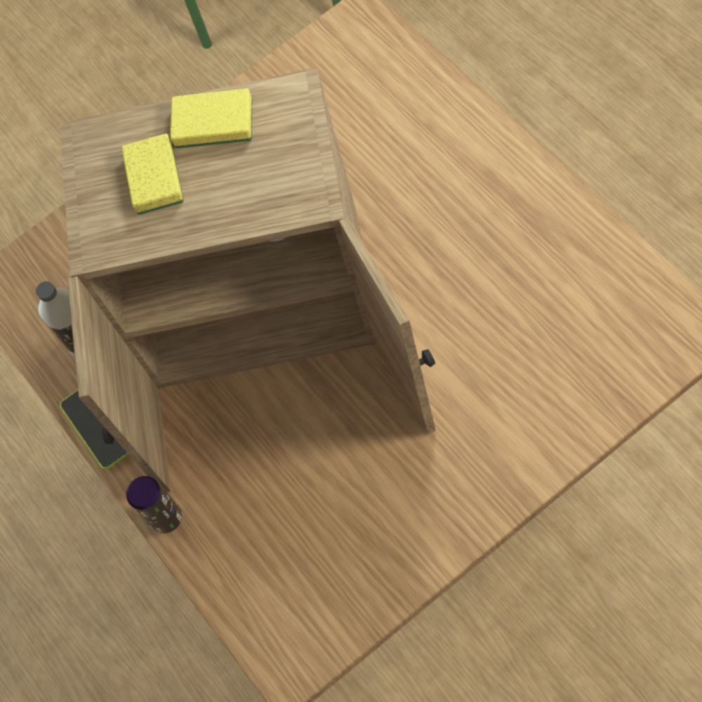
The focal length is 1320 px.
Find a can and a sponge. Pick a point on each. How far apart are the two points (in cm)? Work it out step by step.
Can: pixel (154, 504), depth ~ 196.7 cm
Sponge: pixel (152, 174), depth ~ 183.8 cm
Offset across the image ~ 47.4 cm
Depth offset = 196.7 - 183.8 = 12.9 cm
Straight-line distance = sqrt(offset across the image**2 + depth offset**2) = sqrt(47.4**2 + 12.9**2) = 49.1 cm
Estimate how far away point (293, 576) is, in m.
2.03
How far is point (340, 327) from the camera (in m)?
2.17
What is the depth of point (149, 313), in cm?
200.4
